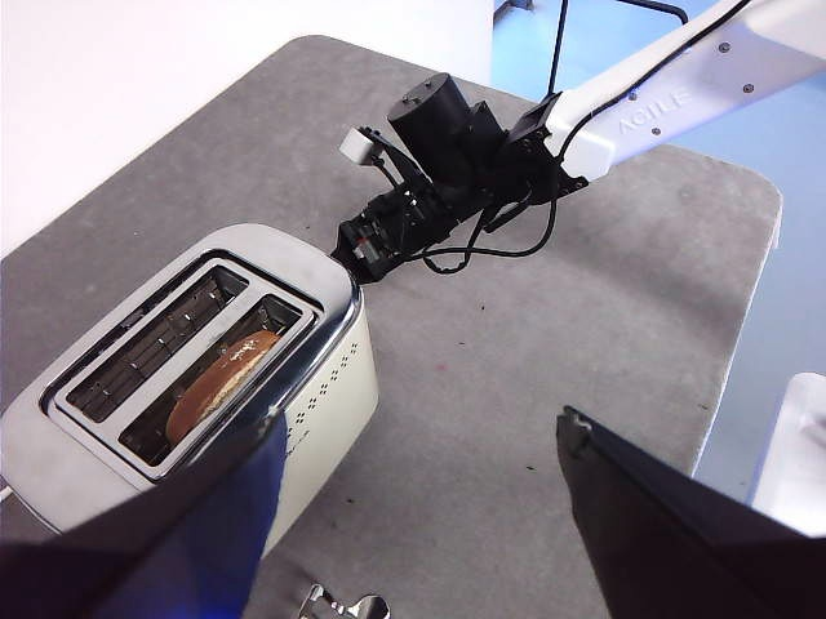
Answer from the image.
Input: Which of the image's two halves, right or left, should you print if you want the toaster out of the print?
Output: Right.
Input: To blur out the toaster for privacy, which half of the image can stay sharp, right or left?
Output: Right.
